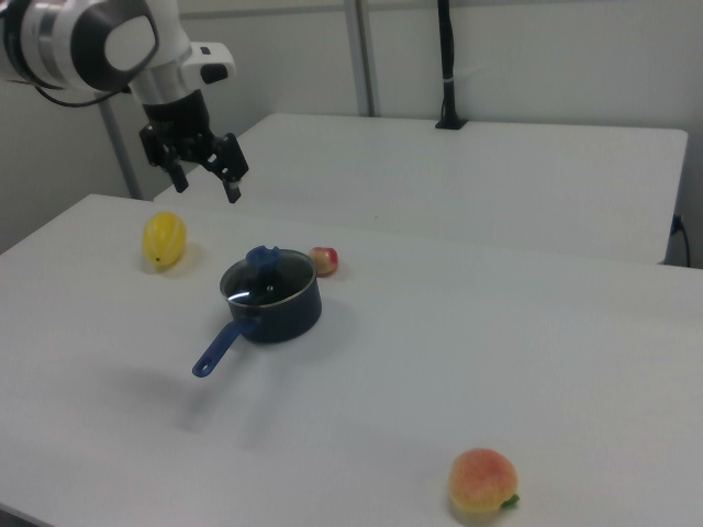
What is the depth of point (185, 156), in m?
0.90
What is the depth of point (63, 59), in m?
0.68
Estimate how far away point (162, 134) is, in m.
0.85
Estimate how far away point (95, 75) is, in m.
0.69
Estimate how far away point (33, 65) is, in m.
0.70
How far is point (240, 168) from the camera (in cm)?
89.0
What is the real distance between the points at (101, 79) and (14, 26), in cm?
10.7
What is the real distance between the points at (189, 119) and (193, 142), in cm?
4.3
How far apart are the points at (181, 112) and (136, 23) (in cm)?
14.4
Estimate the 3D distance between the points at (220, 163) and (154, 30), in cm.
21.1
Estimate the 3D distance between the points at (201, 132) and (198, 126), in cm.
1.0
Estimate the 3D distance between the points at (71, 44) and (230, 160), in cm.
25.0
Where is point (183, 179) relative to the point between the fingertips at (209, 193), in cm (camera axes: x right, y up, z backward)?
-3.9, 2.2, -1.2
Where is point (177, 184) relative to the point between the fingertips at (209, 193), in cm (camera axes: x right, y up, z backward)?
-4.6, 1.3, -0.1
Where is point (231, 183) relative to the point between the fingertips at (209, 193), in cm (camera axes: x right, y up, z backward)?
4.0, 0.8, 4.9
